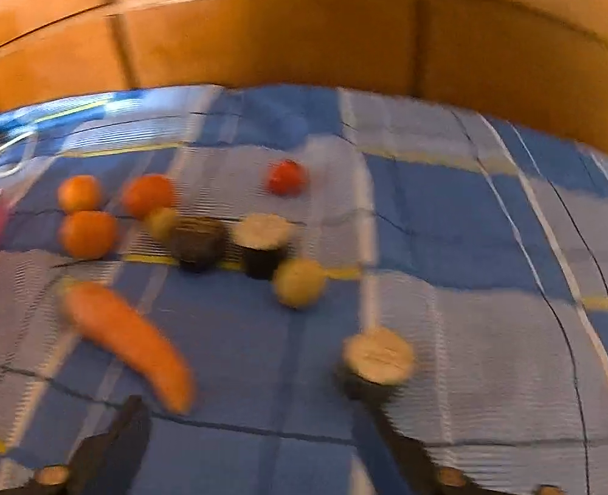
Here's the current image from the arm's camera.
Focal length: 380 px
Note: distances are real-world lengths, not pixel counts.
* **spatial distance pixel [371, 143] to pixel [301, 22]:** 19.6 centimetres.
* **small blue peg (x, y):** Can't see any small blue peg.
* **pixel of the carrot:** [127, 344]
